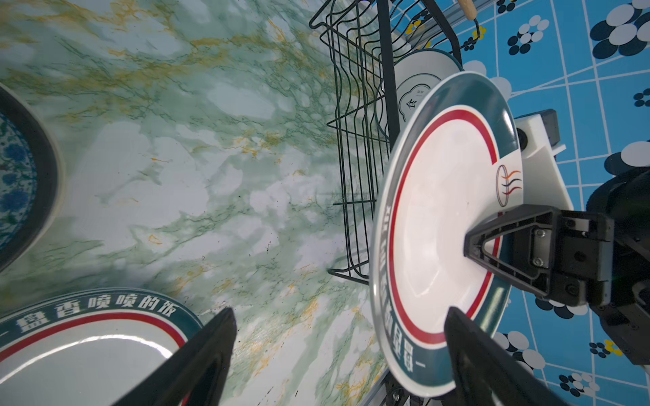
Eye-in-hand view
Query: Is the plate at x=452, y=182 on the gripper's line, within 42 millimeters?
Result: No.
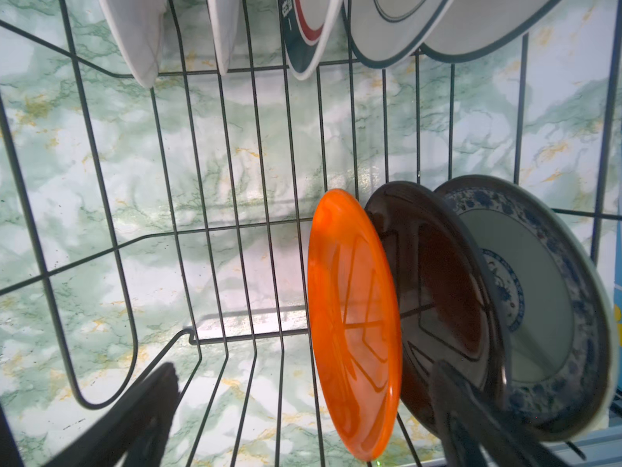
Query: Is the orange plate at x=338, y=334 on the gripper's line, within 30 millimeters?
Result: No.
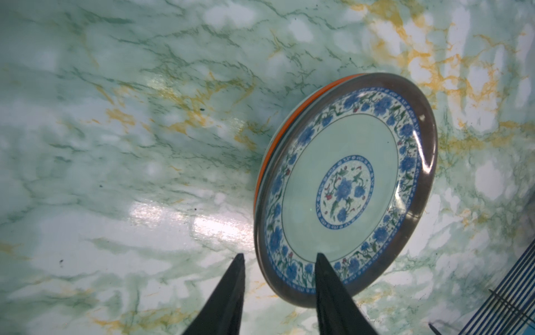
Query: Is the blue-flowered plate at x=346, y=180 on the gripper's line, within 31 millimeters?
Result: No.
